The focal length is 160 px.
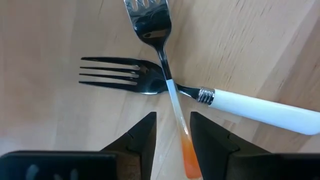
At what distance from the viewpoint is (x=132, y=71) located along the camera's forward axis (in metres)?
0.113

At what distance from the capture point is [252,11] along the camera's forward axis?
97 millimetres

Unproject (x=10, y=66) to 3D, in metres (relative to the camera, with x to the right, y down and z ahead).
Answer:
(-0.110, -0.018, 0.117)

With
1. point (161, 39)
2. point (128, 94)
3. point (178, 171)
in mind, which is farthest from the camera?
point (178, 171)

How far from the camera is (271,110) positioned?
114 mm

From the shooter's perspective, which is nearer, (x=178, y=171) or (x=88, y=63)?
(x=88, y=63)

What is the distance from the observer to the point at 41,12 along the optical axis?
0.103 metres

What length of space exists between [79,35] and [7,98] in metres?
0.081

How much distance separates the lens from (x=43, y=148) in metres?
0.142

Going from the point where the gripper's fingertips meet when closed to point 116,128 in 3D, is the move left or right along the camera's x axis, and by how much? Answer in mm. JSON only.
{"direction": "left", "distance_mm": 47}

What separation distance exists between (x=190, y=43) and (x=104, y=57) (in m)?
0.059

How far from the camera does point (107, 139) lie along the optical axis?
5.35 inches

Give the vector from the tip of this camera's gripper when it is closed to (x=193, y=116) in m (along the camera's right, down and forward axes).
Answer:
(0.009, -0.004, -0.014)

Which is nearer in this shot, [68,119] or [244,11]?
[244,11]

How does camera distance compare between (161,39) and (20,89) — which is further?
(20,89)

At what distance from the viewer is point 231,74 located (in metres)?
0.112

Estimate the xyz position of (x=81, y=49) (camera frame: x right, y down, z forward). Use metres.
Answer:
(-0.055, -0.029, 0.111)

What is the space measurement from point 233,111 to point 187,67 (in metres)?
0.047

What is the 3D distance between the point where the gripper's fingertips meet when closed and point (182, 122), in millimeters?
19

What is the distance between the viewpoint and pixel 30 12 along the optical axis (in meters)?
0.104

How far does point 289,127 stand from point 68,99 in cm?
17.0

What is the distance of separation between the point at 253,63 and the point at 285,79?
0.086ft

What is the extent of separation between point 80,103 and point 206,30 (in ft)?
0.347

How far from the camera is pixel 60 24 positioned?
0.105m

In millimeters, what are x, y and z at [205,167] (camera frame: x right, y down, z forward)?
(22, 38, 80)

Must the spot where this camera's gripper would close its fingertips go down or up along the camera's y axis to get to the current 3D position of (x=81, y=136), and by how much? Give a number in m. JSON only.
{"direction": "down", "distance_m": 0.019}

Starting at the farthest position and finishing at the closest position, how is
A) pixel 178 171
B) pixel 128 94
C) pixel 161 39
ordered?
pixel 178 171, pixel 128 94, pixel 161 39
